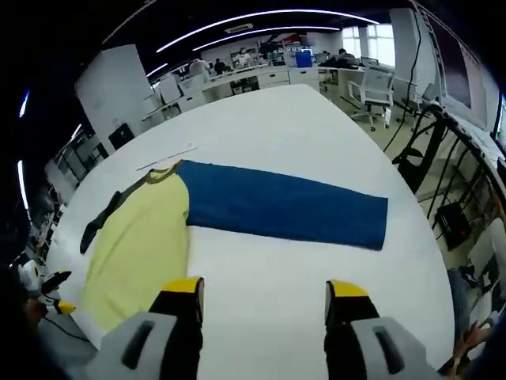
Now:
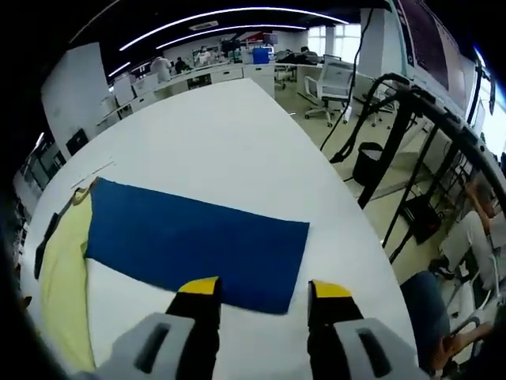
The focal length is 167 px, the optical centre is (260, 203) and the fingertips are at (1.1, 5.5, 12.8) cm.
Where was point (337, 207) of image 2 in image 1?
[397, 196]
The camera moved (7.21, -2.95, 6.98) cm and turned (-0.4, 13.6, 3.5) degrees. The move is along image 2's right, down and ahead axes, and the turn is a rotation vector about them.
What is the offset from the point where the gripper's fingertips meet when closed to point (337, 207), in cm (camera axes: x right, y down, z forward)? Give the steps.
Match in image 1: (397, 196)
Lens distortion: too large to triangulate
Depth by eye ≈ 18.2 cm
Right of the camera ≈ 9.0 cm
Down from the camera ≈ 0.5 cm
Offset = (right, down, depth) - fingertips = (9.0, 0.5, 18.2) - (1.1, 5.5, 12.8) = (7.9, -5.0, 5.4) cm
Between the fingers? no
